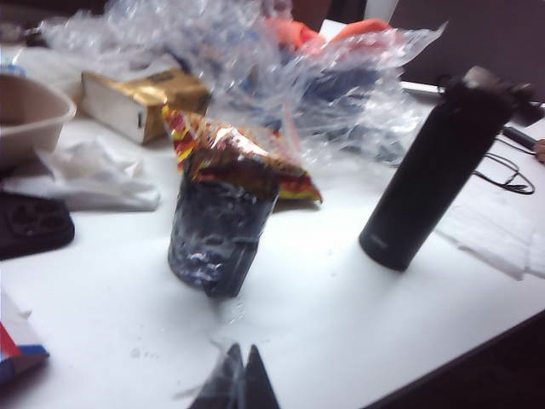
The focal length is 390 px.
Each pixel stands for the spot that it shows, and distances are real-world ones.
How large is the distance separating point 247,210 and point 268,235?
135 millimetres

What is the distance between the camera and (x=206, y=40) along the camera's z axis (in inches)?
19.46

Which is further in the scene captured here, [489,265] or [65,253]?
[489,265]

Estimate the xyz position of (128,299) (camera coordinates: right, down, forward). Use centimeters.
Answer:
(-11.5, 7.1, 29.5)

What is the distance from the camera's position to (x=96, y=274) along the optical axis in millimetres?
304

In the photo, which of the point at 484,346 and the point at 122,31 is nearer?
the point at 484,346

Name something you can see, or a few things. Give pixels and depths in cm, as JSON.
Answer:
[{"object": "cup", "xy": [217, 234], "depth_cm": 28.8}]

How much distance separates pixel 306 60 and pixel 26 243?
1.298 ft

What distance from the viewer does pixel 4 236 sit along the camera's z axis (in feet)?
0.962

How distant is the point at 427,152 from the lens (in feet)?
1.200

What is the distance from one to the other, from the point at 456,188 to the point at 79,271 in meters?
0.342

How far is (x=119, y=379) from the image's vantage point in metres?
0.246

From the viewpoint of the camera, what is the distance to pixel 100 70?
1.523ft

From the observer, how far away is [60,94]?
0.391 m

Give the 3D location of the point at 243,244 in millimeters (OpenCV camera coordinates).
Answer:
(-28, 31, 299)

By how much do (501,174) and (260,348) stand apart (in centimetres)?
72.5

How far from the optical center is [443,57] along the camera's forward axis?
1126 mm

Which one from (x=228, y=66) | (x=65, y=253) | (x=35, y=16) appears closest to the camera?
(x=65, y=253)
